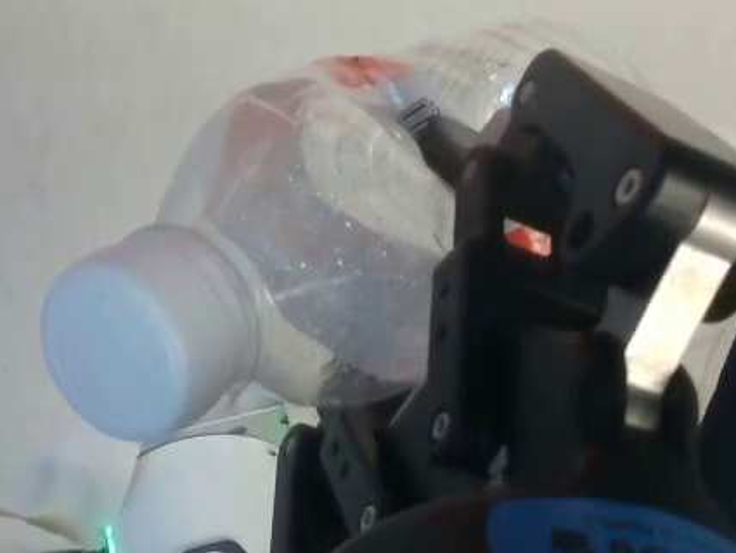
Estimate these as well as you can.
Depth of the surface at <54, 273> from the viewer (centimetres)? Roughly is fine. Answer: The surface at <54, 273> has a depth from the camera of 64 cm.
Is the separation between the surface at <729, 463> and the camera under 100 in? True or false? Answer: true
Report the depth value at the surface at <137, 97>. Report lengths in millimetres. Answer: The range from the camera to the surface at <137, 97> is 564 mm.
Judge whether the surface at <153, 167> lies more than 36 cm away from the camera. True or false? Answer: true
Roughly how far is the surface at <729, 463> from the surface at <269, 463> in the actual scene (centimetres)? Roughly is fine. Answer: The actual distance between the surface at <729, 463> and the surface at <269, 463> is close to 50 cm.
